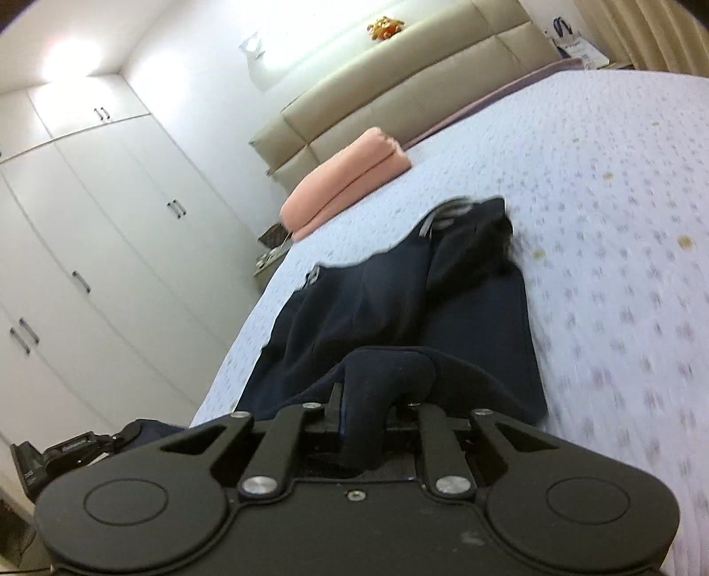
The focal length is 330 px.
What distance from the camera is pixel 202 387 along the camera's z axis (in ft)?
4.69

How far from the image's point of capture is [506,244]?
1.405 feet

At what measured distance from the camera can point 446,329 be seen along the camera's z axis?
0.39 m

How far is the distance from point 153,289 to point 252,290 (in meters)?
0.73

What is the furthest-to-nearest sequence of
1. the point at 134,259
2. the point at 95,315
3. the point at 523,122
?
the point at 134,259 → the point at 95,315 → the point at 523,122

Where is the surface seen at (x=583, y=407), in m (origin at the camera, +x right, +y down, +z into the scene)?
(0.206, 0.089, 0.239)

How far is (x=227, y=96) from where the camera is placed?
67.55 inches

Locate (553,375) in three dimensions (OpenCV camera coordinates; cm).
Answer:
(19.8, 6.6, 28.6)

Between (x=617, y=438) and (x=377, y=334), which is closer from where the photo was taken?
(x=617, y=438)

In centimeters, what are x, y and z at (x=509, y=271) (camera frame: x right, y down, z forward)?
(19.9, -5.1, 39.8)

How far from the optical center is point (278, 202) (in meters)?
2.16

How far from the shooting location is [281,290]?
1.06 meters

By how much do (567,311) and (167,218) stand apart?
195.9 centimetres

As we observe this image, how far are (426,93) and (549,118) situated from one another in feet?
3.01

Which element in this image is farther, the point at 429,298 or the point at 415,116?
the point at 415,116

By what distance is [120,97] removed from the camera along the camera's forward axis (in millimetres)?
1501

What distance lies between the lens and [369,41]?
1.47m

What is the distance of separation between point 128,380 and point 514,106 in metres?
2.02

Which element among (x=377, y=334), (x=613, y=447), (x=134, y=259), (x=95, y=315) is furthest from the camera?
(x=134, y=259)

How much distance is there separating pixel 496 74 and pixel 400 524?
1980 millimetres

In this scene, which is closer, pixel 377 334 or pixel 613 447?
pixel 613 447

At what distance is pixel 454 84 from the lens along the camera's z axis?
1.41 meters

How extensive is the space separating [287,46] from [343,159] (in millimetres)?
1089
